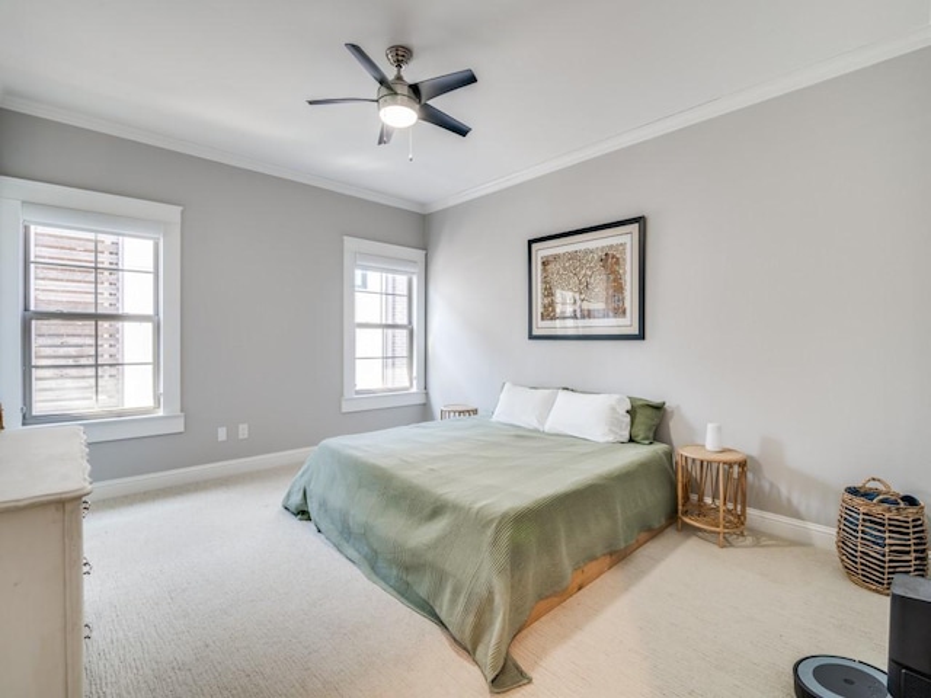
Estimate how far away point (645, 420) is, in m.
3.115
